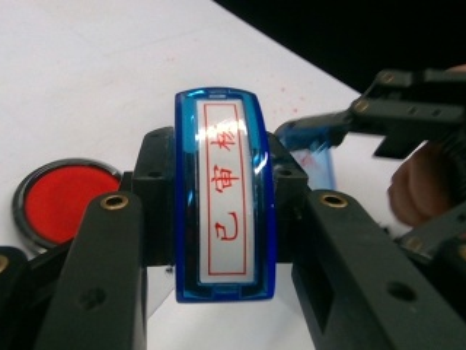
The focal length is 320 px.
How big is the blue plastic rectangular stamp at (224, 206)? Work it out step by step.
True size ≈ 6.0 cm
Opposite edges: (224, 88), (224, 299)
Apparent size = 299 - 88 = 211 px
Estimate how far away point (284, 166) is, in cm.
8.8
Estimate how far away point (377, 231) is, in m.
0.067
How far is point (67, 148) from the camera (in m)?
0.219
